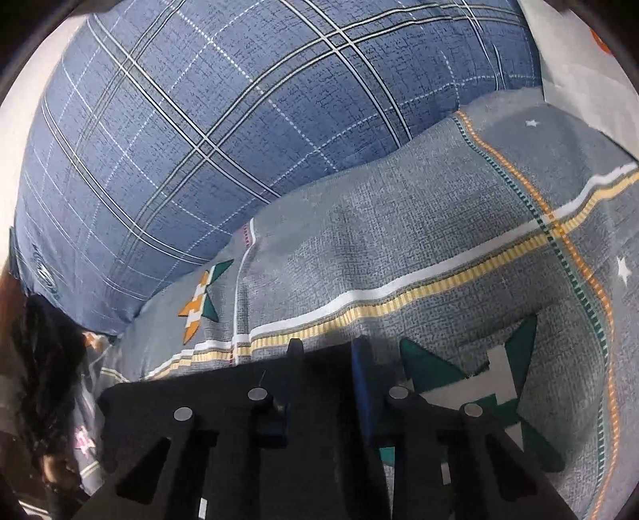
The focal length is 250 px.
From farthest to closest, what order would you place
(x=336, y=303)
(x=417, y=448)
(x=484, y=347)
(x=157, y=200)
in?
(x=157, y=200) > (x=336, y=303) > (x=484, y=347) > (x=417, y=448)

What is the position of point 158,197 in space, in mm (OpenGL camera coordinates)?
(-189, 96, -232)

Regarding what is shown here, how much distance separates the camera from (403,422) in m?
0.07

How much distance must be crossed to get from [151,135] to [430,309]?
0.946 ft

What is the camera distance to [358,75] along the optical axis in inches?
6.09

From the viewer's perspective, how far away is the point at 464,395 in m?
0.09

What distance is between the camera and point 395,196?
0.510 ft

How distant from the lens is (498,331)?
90 mm

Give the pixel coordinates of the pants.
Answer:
[168,400]

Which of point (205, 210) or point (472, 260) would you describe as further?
point (205, 210)

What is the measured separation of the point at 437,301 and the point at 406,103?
182mm

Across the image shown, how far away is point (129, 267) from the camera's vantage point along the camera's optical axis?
31.0 cm

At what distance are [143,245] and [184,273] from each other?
0.08m

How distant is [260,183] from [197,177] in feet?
0.23

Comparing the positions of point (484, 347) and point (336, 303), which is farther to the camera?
point (336, 303)

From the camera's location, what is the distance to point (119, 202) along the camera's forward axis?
8.98 inches

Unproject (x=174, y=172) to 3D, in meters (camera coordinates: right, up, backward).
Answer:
(-0.156, 0.115, -0.213)

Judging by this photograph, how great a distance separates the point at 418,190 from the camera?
0.15 m
